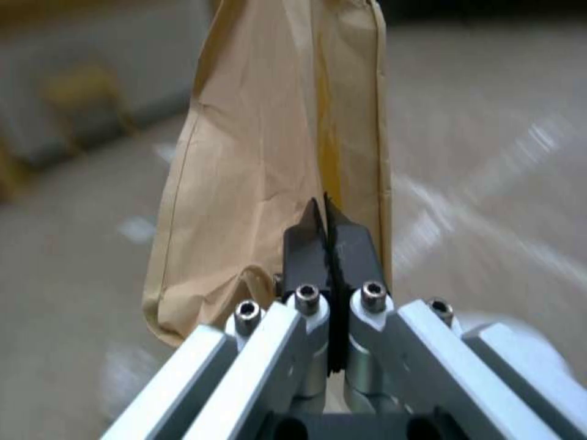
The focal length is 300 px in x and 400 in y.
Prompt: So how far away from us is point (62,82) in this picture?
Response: 183.7 centimetres.

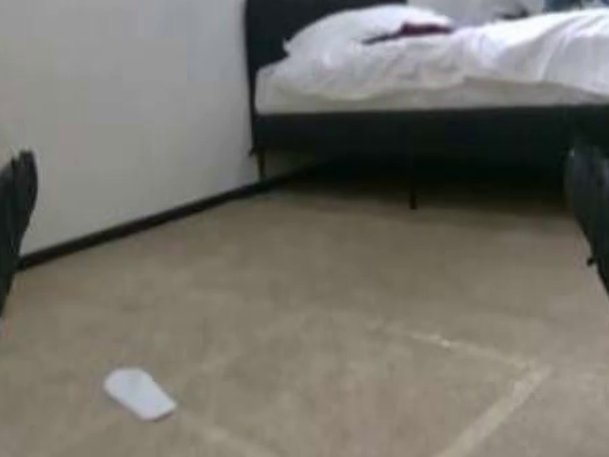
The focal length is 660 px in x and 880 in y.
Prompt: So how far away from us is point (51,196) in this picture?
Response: 262.8 centimetres.

